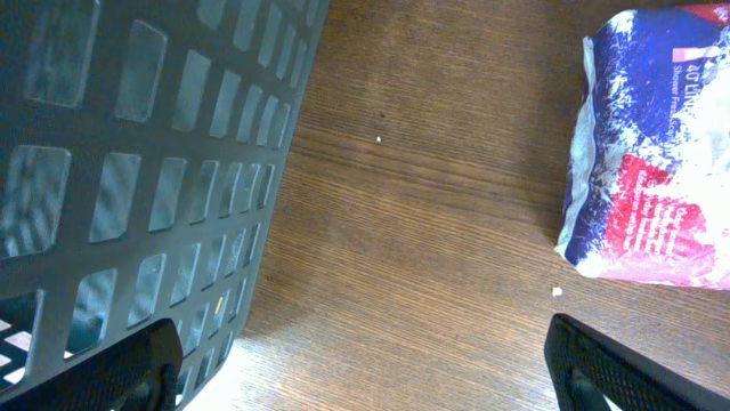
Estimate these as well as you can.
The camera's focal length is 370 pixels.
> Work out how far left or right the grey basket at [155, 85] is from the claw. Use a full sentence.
The left-right offset of the grey basket with respect to the end effector is 6.4 centimetres to the left.
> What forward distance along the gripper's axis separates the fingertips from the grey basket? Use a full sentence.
The remaining forward travel before the fingers are even with the grey basket is 4.6 centimetres.
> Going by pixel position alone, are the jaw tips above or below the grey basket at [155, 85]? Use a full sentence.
In the shot, the jaw tips are below the grey basket at [155, 85].
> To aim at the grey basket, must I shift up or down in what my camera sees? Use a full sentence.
In the camera picture, the jaws need to travel toward the grey basket by going up.
